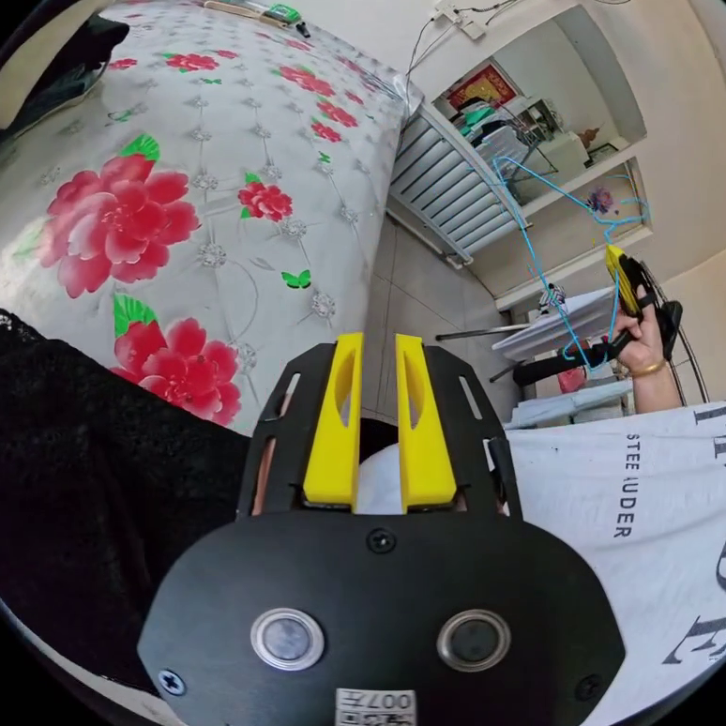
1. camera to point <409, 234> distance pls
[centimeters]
237.4 cm.
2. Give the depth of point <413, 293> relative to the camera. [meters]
2.148 m.
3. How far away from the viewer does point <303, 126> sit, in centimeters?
49.2 cm.
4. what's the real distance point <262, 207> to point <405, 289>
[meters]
1.836 m.
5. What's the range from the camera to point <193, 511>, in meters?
0.173 m.
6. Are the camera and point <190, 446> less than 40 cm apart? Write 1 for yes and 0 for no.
1
